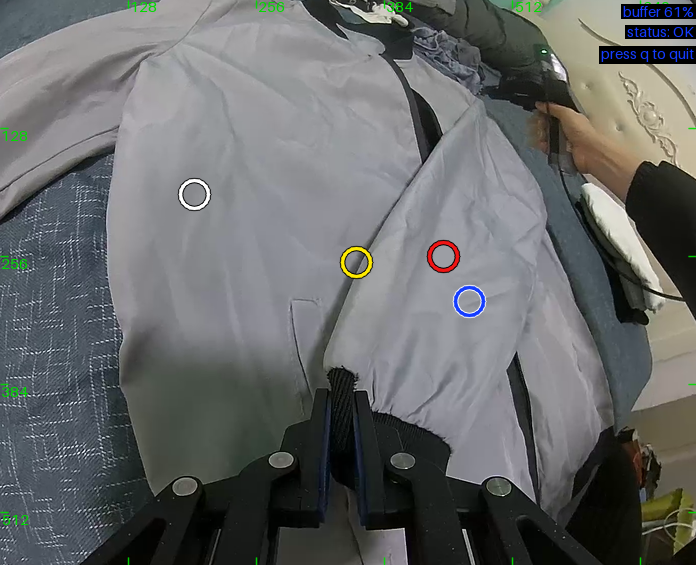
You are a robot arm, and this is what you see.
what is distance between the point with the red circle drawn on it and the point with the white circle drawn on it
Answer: 15.9 cm
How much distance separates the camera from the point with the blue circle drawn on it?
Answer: 20.4 cm
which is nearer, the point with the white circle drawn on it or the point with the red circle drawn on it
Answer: the point with the white circle drawn on it
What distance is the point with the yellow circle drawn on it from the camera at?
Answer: 17.2 cm
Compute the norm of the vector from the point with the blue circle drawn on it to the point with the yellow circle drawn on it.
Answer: 8.9 cm
